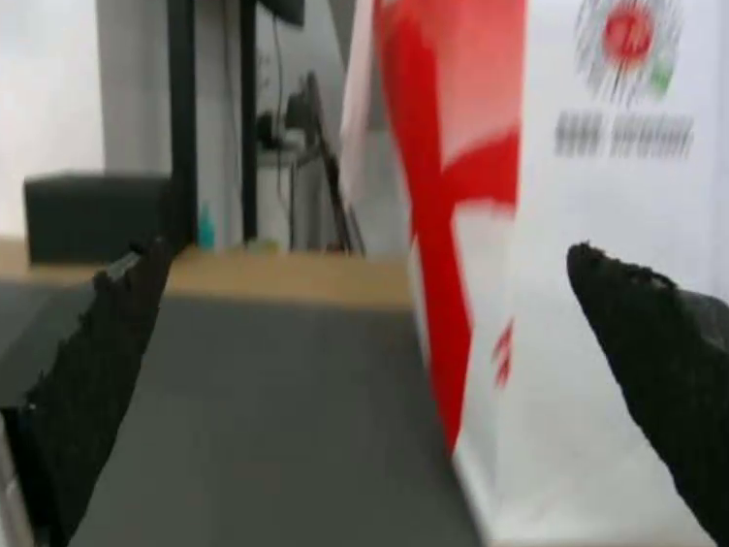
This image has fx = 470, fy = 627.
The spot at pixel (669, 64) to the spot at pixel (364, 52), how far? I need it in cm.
Roughly 15.2 cm.
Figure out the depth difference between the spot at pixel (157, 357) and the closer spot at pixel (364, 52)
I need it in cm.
Roughly 15.3 cm.
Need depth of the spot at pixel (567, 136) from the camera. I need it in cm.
Roughly 21.6 cm.
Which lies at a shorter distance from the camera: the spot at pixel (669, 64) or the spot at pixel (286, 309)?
The spot at pixel (669, 64).
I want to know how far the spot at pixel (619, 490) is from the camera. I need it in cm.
Roughly 23.9 cm.
